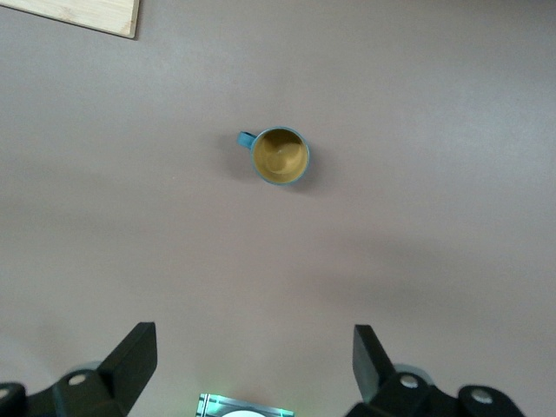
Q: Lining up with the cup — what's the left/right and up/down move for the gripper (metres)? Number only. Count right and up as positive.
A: [0.013, 0.112]
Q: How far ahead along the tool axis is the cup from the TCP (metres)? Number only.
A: 0.410
